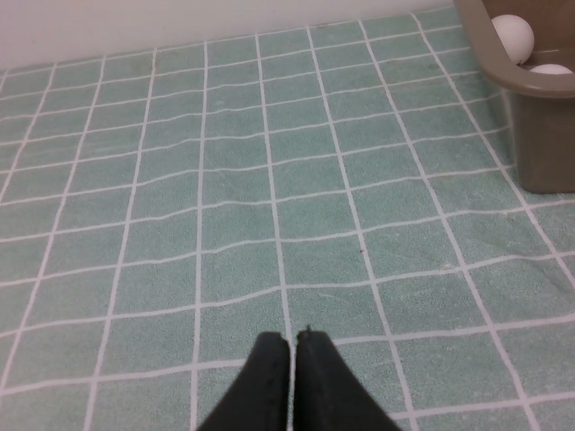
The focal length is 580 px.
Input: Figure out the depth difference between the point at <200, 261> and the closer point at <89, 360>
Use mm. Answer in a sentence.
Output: Relative to the camera, the point at <200, 261> is deeper than the point at <89, 360> by 45 millimeters.
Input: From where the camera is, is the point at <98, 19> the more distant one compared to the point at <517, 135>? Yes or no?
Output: yes
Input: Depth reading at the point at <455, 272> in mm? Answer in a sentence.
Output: In this image, the depth of the point at <455, 272> is roughly 307 millimeters.
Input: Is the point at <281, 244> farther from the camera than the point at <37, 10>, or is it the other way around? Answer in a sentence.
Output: Looking at the point at <281, 244> and the point at <37, 10>, the one further back is the point at <37, 10>.
